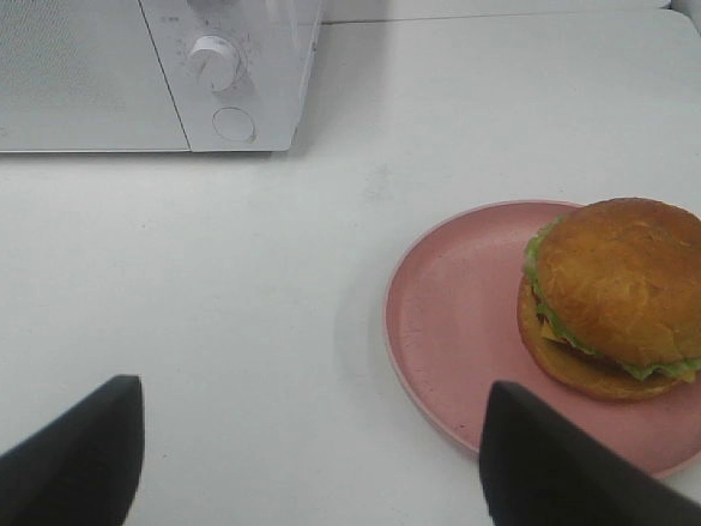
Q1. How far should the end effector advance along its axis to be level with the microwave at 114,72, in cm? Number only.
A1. 40.3

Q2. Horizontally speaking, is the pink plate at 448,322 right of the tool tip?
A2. yes

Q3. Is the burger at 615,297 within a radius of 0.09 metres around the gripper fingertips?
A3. no

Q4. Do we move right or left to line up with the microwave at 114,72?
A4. left

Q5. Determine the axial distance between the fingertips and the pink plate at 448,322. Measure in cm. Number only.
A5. 26.4

